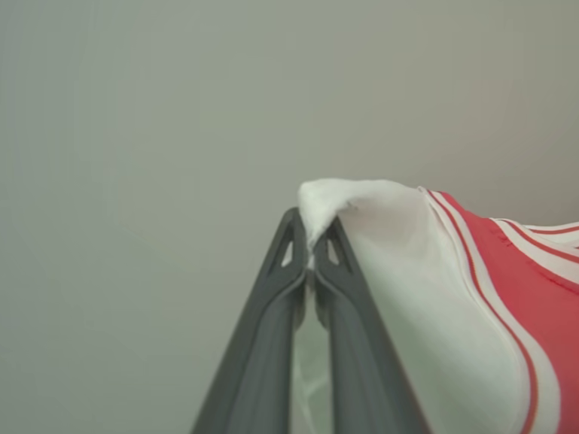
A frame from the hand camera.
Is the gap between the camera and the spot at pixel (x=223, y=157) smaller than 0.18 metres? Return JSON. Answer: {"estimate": false}
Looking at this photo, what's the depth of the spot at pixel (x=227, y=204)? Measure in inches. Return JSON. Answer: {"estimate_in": 11.6}
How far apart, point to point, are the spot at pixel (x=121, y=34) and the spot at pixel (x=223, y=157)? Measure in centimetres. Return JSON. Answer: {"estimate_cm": 11.0}
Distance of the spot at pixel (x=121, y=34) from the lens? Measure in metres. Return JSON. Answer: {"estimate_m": 0.246}
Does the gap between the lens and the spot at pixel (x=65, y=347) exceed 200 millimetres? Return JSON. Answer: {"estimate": true}
